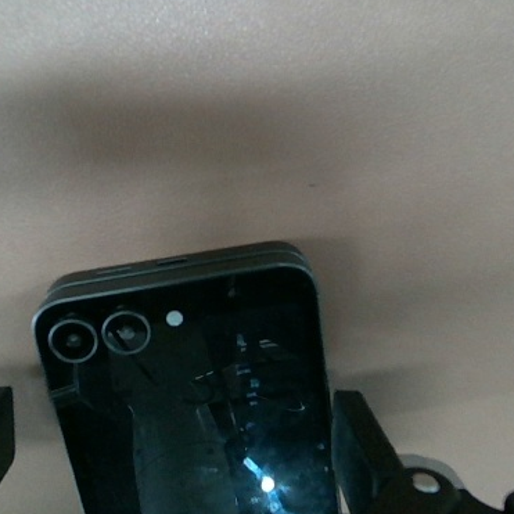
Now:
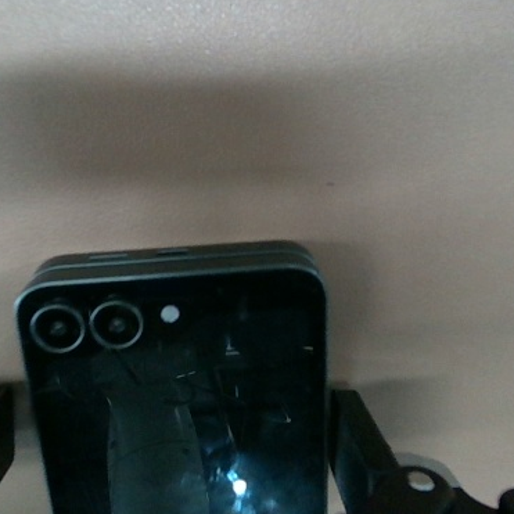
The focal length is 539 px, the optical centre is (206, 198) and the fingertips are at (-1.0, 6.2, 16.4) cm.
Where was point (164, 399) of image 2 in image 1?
[183, 399]
